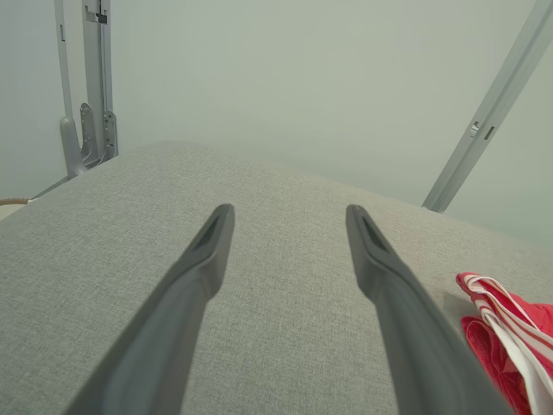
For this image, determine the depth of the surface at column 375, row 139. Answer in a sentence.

Relative to the camera, the surface at column 375, row 139 sits at a depth of 73.5 cm.

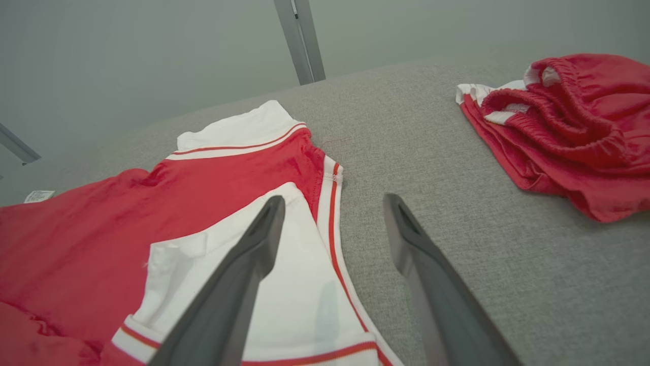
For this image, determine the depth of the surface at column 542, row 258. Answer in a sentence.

Relative to the camera, the surface at column 542, row 258 sits at a depth of 14.1 cm.

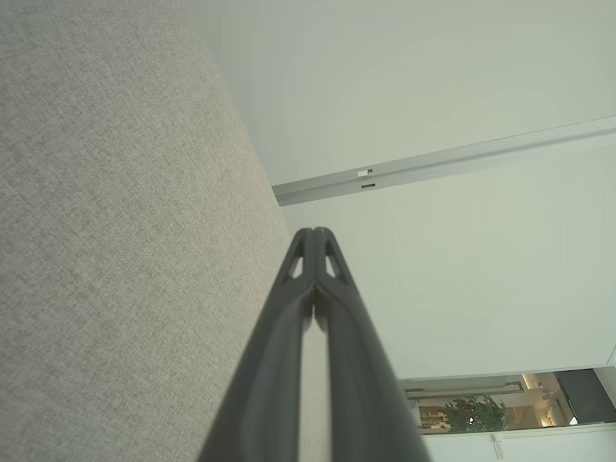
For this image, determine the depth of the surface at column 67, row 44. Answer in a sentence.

Relative to the camera, the surface at column 67, row 44 sits at a depth of 15.8 cm.

